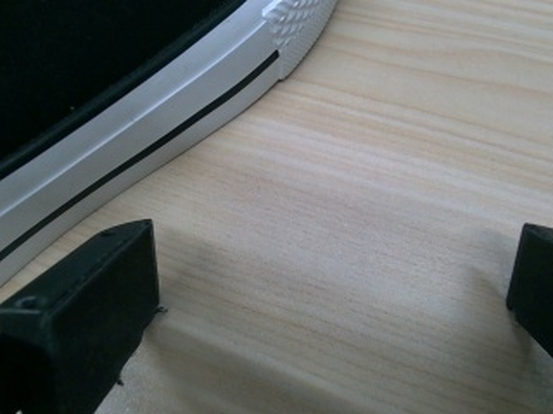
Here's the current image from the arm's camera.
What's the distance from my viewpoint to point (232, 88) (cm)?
12 centimetres
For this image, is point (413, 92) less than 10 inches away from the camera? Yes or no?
yes
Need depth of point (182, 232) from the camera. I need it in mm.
110 millimetres
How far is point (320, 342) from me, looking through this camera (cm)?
9 centimetres
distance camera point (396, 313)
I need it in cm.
10 centimetres
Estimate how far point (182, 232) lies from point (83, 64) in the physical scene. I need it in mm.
49 millimetres
